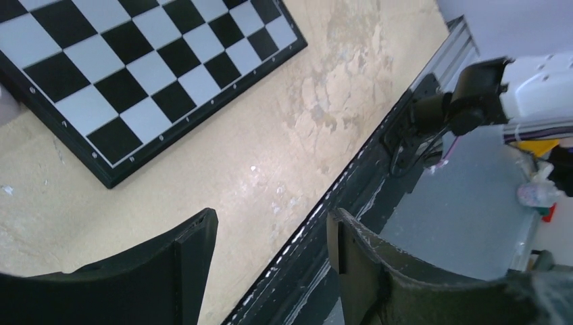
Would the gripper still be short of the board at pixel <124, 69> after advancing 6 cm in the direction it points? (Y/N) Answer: Y
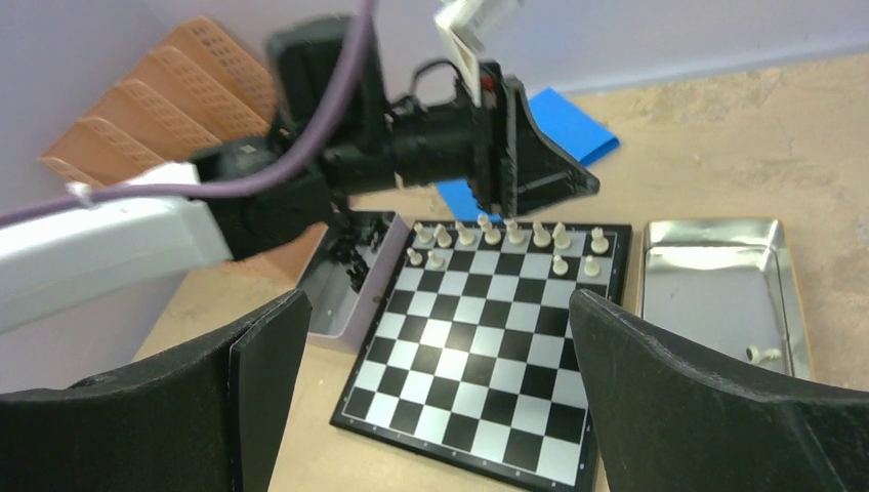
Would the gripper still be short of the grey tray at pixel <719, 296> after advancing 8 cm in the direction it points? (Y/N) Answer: Y
